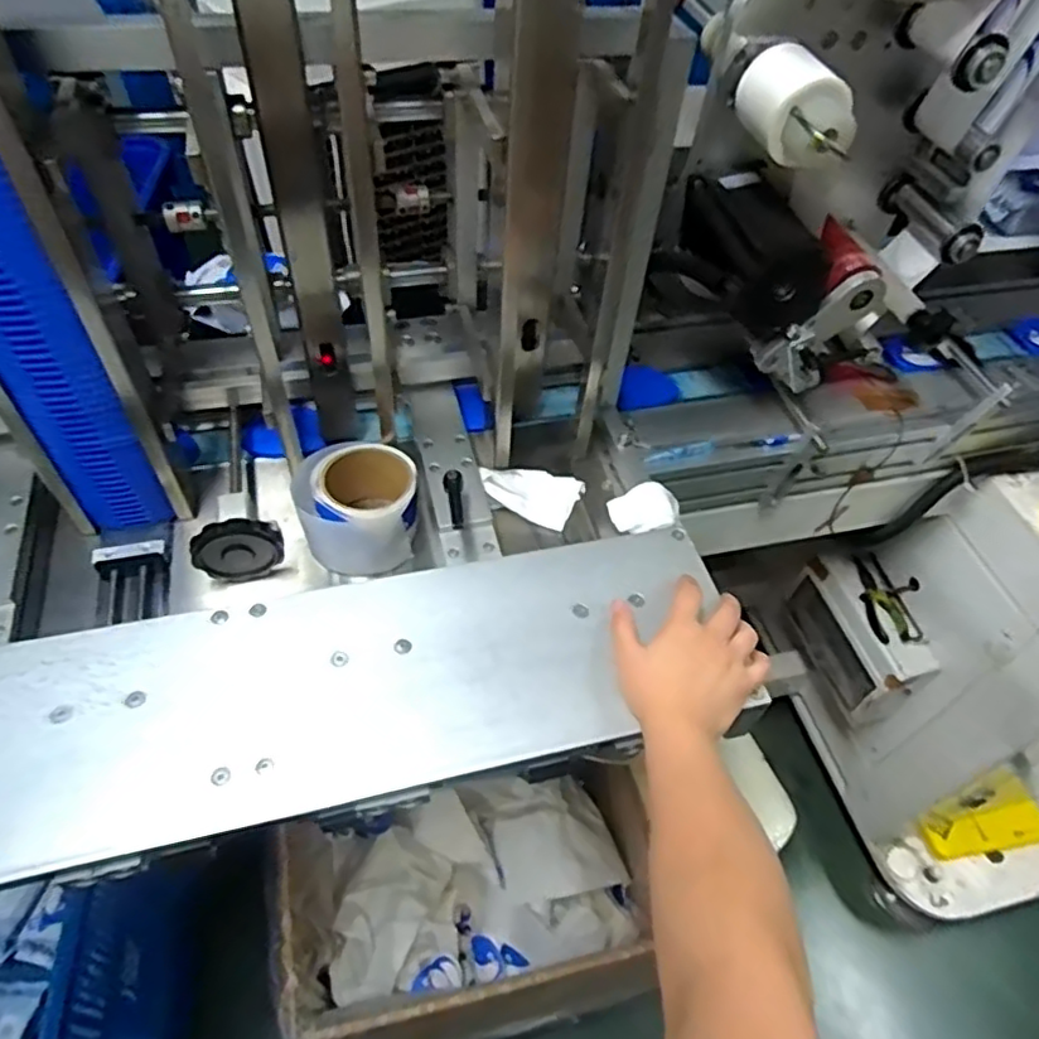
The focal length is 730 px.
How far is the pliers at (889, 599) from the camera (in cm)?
115.0
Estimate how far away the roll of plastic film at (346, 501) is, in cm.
68.4
